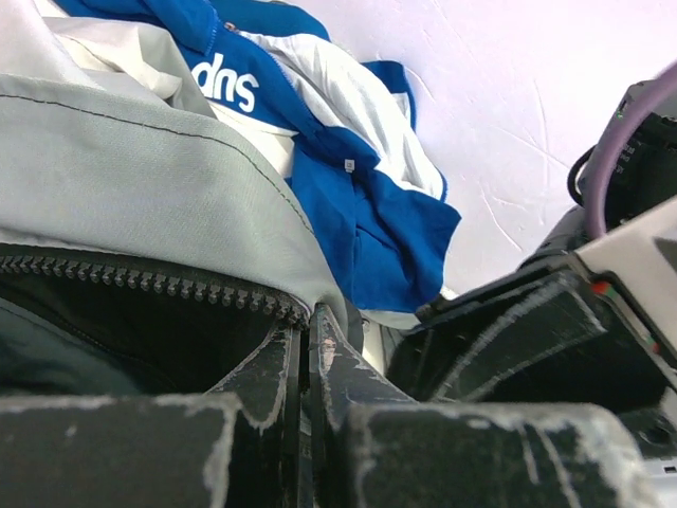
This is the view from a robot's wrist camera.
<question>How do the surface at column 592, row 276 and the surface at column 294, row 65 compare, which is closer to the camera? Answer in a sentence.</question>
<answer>Comparing the surface at column 592, row 276 and the surface at column 294, row 65, the smaller distance from the camera belongs to the surface at column 592, row 276.</answer>
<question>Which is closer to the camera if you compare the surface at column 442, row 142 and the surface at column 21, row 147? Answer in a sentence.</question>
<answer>The surface at column 442, row 142 and the surface at column 21, row 147 differ in depth, and the closer of them is the surface at column 21, row 147.</answer>
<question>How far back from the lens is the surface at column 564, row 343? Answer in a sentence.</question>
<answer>From the viewpoint of this photo, the surface at column 564, row 343 is 0.170 m away.</answer>
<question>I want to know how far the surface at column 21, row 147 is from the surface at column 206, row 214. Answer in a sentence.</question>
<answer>As the crow flies, the surface at column 21, row 147 to the surface at column 206, row 214 is 0.060 m.</answer>
